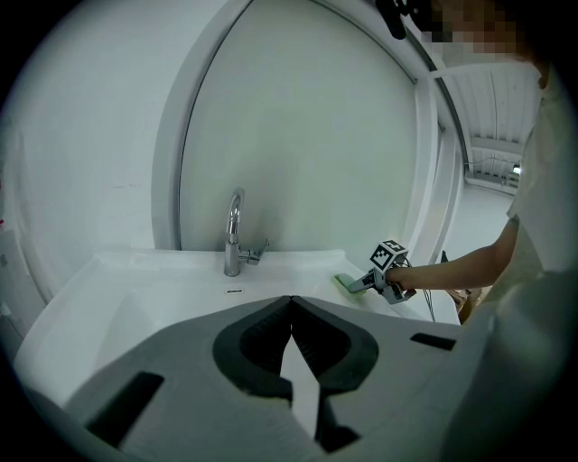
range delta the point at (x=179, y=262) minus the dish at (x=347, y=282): -104 millimetres.
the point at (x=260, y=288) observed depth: 388 millimetres.
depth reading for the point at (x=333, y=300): 391 millimetres.
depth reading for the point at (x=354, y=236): 817 millimetres.
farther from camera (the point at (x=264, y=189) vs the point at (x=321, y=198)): The point at (x=321, y=198).
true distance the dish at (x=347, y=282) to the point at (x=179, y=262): 566 millimetres.
